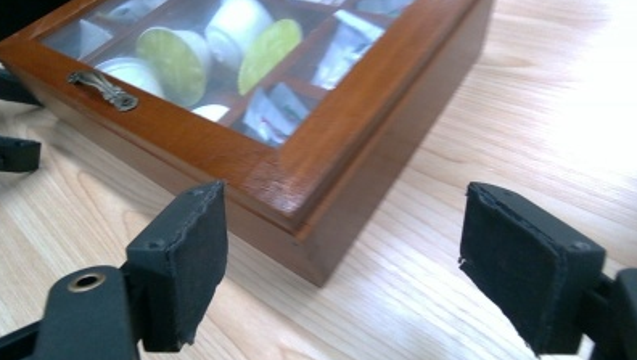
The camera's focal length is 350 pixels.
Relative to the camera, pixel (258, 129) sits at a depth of 15.8 cm.
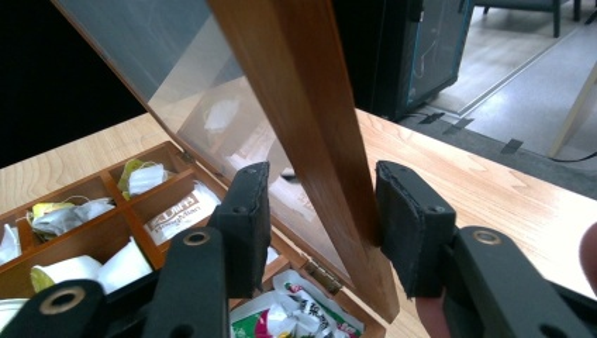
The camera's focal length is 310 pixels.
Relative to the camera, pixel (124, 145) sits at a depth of 40.7 cm.
